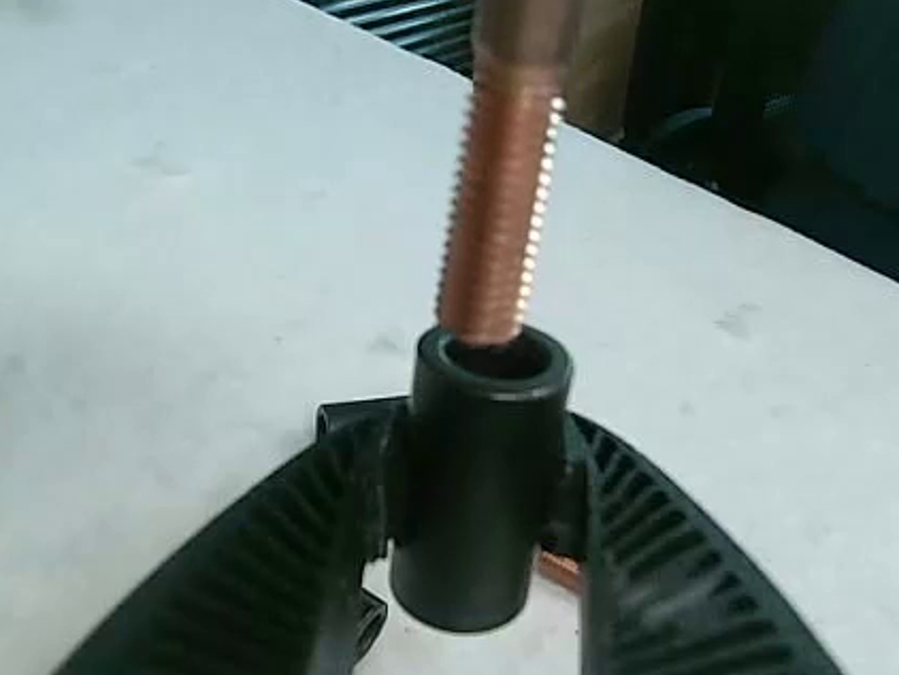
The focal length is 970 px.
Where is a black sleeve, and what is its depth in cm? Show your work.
Location: (480, 492)
Endpoints: (390, 462), (559, 493)
Size in pixels = sqrt((559 - 390)^2 + (493 - 462)^2) = 172 px
True size ≈ 2.2 cm
Depth = focal length * true size / size in pixels = 970 * 2.2 / 172 = 12.4 cm
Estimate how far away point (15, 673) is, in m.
0.217
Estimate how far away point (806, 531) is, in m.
0.297
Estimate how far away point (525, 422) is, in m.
0.115
